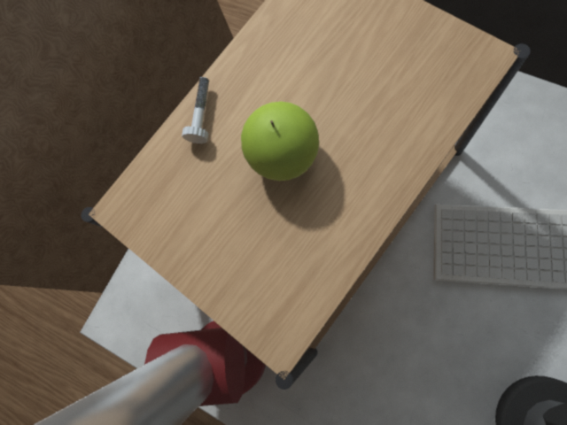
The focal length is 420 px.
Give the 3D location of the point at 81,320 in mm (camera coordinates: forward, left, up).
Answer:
(1503, 715, -383)

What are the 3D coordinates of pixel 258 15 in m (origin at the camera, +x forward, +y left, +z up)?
(0.519, 0.031, 0.245)

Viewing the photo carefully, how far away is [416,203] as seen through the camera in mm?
711

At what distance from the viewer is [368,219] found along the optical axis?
1.434 feet

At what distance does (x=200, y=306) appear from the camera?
0.445 meters

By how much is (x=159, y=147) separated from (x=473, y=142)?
54.7 centimetres

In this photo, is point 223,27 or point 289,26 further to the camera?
point 223,27

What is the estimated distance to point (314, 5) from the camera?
20.03 inches

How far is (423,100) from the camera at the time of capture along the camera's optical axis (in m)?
0.458

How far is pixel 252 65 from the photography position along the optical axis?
50.3cm

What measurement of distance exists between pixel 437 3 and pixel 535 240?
0.558 meters

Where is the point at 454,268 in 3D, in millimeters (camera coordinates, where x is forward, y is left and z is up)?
(676, -283, -93)

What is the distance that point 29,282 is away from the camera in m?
0.913

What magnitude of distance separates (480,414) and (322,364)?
254 millimetres

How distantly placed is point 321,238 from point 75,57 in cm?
61.6

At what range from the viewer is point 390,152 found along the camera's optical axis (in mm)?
450

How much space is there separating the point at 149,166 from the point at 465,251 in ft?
1.672

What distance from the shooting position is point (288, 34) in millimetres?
505

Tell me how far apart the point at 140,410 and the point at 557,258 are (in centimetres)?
64.6
